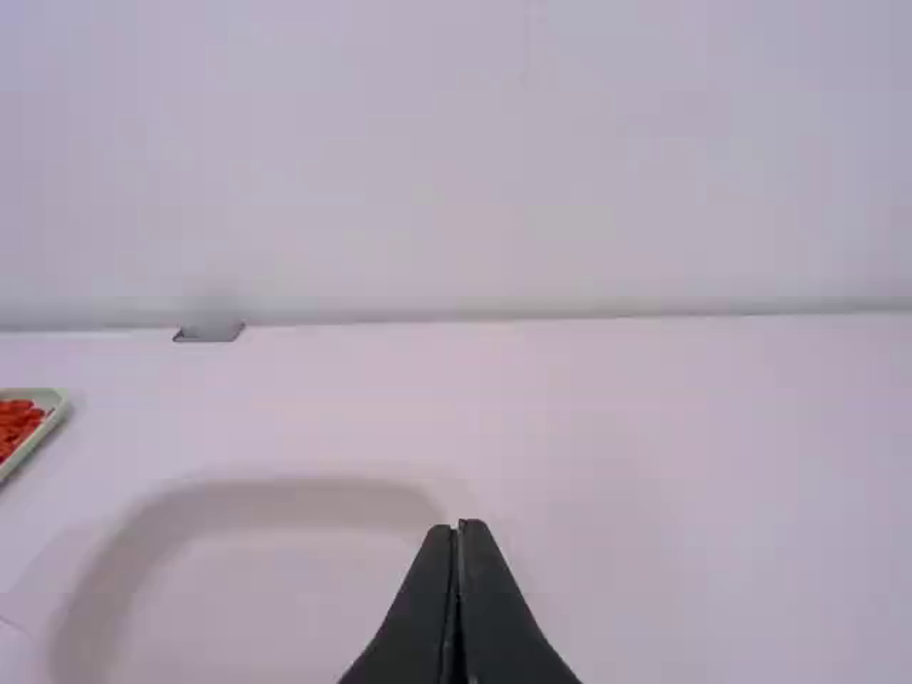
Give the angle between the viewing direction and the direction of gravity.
60°
